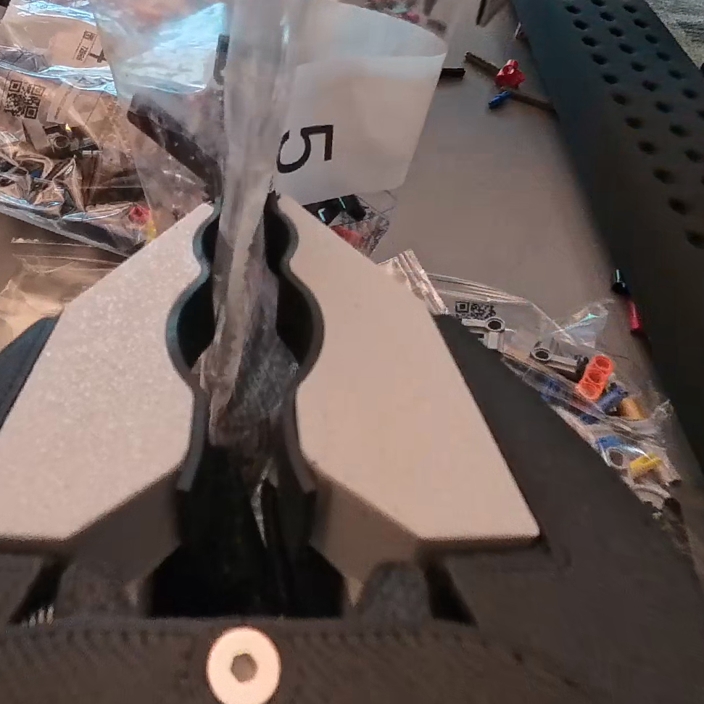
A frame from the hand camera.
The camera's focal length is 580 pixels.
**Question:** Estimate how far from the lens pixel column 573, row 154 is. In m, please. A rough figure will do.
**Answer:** 0.33 metres, roughly.

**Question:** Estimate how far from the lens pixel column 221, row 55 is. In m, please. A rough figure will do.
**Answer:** 0.14 metres, roughly.

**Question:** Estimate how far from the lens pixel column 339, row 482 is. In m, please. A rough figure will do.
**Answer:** 0.07 metres, roughly.

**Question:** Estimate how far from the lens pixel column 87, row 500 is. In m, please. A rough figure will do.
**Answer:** 0.07 metres, roughly.

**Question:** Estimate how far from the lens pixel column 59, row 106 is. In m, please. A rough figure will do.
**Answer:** 0.23 metres, roughly.

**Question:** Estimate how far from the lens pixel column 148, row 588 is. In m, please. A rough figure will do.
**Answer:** 0.17 metres, roughly.

